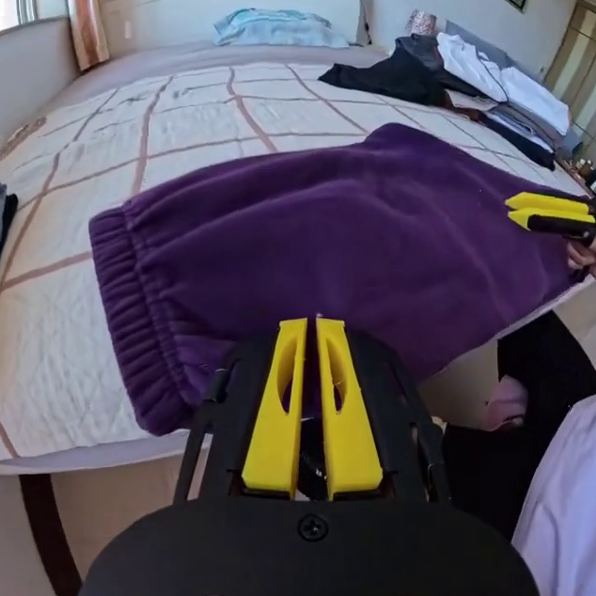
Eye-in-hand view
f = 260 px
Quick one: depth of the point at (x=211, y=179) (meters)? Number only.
0.227
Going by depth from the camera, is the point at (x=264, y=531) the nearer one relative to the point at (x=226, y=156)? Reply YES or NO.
YES
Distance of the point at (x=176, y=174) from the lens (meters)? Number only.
0.315
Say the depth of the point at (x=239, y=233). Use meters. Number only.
0.199
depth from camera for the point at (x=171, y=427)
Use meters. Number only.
0.145
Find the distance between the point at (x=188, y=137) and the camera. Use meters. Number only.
0.379
